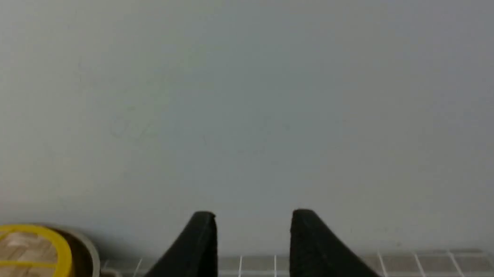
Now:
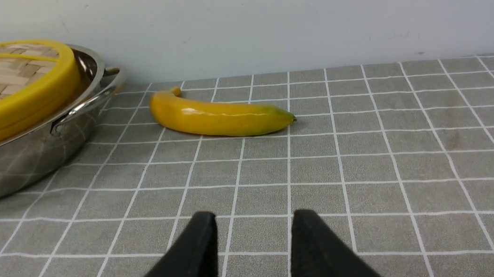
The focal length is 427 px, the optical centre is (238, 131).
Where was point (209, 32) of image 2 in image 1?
hidden
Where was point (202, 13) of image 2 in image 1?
[196, 200]
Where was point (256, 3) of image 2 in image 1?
[247, 196]
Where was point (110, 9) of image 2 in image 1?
[110, 192]
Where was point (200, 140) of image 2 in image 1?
out of view
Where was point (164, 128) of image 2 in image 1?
out of view
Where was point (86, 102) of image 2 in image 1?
out of view
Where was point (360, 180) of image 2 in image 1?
out of view
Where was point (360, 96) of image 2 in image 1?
out of view
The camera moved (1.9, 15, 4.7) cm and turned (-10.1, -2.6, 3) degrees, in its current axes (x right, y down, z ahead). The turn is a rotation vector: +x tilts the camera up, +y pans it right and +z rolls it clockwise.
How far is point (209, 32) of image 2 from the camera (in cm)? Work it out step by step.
In image 1: hidden, so can't triangulate
Estimated depth ≈ 58.6 cm
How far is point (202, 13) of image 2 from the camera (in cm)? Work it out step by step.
In image 1: (196, 200)
Lens distortion: small
Without the rotation = (196, 200) rotated by (10.1, 2.6, -3) degrees = (218, 126)
Disparity in y = 126 - 13 = 113 px
Pixels from centre = 126 - 131 = -5 px
Depth = (focal length · move down - pixels from centre · move ahead) / disparity = (427 · 15 - (-5) · 4.7) / 113 = (6405 - (-23.5)) / 113 = 6428.5 / 113 = 56.9 cm
